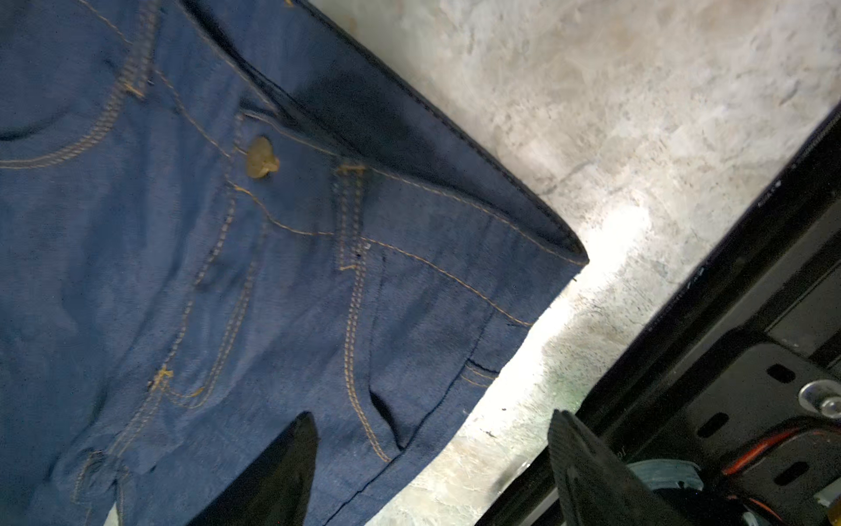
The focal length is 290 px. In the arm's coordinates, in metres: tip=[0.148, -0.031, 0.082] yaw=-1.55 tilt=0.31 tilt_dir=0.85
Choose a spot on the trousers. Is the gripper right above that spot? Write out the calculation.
Trousers: at (214, 302)
Going straight down, the gripper lands at: (458, 320)
Offset right in the image ≈ -0.159 m
Offset up in the image ≈ 0.000 m
Image right, in the arm's axes = (cos(yaw), sin(yaw)) = (cos(-1.55), sin(-1.55)) = (0.021, -1.000)
Image up, in the arm's axes = (-sin(yaw), cos(yaw)) = (1.000, 0.021)
Move = offset right × image right + offset up × image up = -0.159 × (0.021, -1.000) + 0.000 × (1.000, 0.021) = (-0.003, 0.159) m
Goal = tip + move = (0.148, -0.031) + (-0.003, 0.159) = (0.145, 0.128) m
Length of the move = √((-0.003)² + 0.159²) = 0.159 m
Lined up (within 0.02 m)? 0.159 ≥ 0.02, so no
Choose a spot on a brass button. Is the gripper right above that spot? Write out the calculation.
Brass button: at (261, 161)
Going straight down, the gripper lands at: (458, 320)
Offset right in the image ≈ -0.110 m
Offset up in the image ≈ 0.081 m
Image right, in the arm's axes = (cos(yaw), sin(yaw)) = (cos(-1.55), sin(-1.55)) = (0.021, -1.000)
Image up, in the arm's axes = (-sin(yaw), cos(yaw)) = (1.000, 0.021)
Move = offset right × image right + offset up × image up = -0.110 × (0.021, -1.000) + 0.081 × (1.000, 0.021) = (0.079, 0.112) m
Goal = tip + move = (0.148, -0.031) + (0.079, 0.112) = (0.227, 0.081) m
Length of the move = √(0.079² + 0.112²) = 0.137 m
Lined up (within 0.02 m)? 0.137 ≥ 0.02, so no
